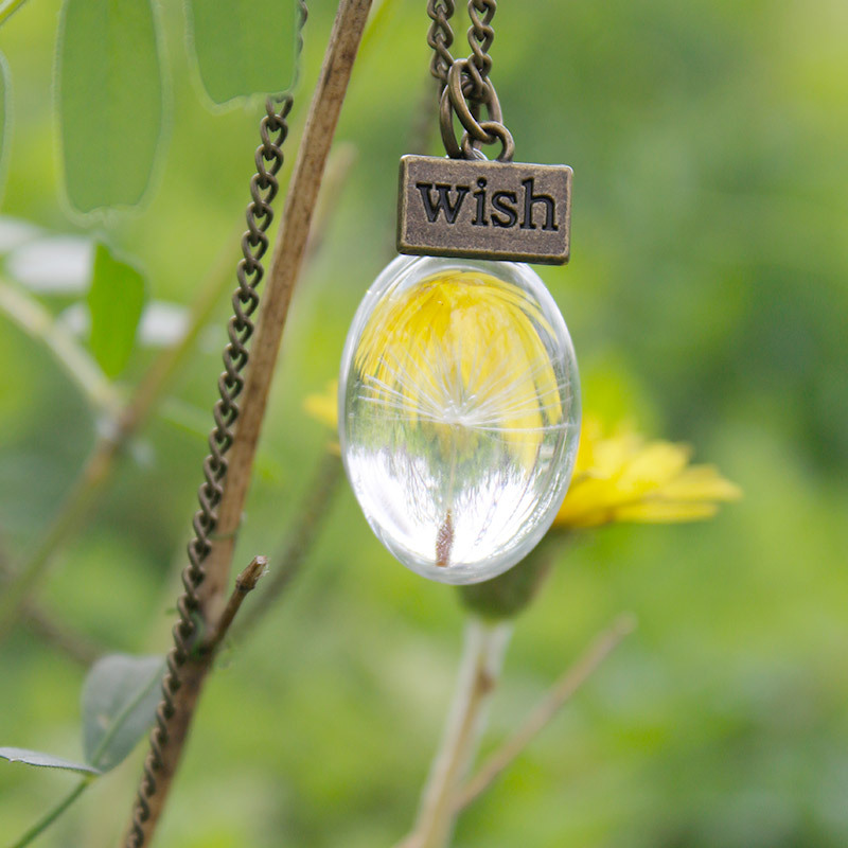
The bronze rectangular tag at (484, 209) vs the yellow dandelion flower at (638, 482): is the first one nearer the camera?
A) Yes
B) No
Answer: A
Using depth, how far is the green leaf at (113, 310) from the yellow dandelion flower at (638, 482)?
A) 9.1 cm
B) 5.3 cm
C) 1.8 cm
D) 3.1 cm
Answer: B
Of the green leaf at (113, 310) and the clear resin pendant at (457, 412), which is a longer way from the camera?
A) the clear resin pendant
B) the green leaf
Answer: B
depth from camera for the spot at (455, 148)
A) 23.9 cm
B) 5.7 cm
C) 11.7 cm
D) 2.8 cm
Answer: C
